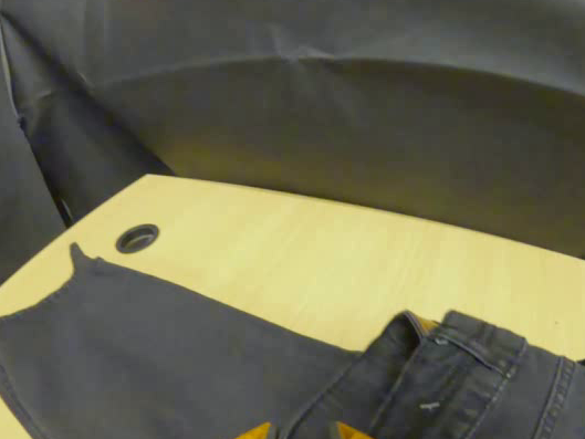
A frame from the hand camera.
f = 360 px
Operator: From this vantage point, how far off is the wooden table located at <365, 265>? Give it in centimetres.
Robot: 31.8 centimetres
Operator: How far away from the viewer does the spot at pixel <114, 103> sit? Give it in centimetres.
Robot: 47.1 centimetres
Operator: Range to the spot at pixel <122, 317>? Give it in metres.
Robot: 0.259 metres
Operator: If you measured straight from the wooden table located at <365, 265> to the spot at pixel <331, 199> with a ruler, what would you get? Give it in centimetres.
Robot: 13.3 centimetres
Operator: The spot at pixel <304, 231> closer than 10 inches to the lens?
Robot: no
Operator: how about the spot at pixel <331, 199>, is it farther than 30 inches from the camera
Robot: no
